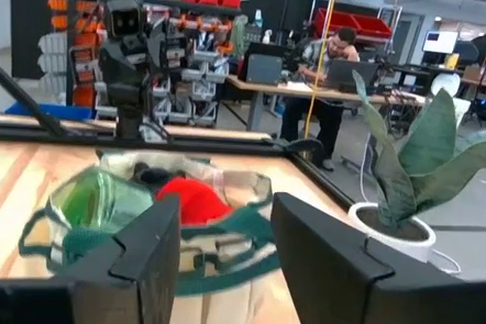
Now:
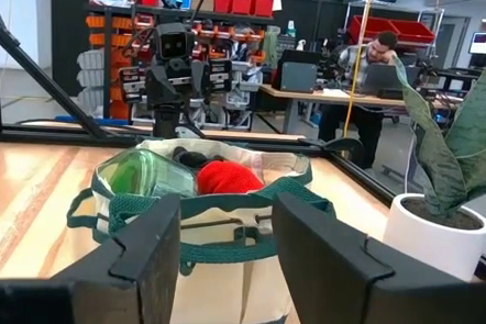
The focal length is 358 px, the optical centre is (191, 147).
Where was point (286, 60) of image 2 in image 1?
[252, 53]
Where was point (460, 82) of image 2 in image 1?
[413, 78]
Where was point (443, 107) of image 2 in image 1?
[398, 103]
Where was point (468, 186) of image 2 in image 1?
[418, 200]
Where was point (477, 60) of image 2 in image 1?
[429, 58]
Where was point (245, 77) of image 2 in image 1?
[212, 68]
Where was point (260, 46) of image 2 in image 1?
[227, 37]
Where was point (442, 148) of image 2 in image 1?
[396, 165]
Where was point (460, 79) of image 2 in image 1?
[413, 75]
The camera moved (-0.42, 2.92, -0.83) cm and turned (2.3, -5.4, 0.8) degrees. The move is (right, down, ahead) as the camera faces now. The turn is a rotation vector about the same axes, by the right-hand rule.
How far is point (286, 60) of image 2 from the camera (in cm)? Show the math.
Match in image 1: (252, 53)
Lens distortion: small
Without the rotation = (252, 53) rotated by (-2.3, 5.4, -0.8) degrees = (285, 65)
Disparity in y = 65 - 60 = 5 px, too small to triangulate
Estimated depth ~ 232.7 cm
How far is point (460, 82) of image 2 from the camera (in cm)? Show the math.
Match in image 1: (413, 78)
Lens distortion: small
Without the rotation = (413, 78) rotated by (-2.3, 5.4, -0.8) degrees = (460, 85)
Disparity in y = 85 - 82 = 3 px, too small to triangulate
Estimated depth ~ 408.0 cm
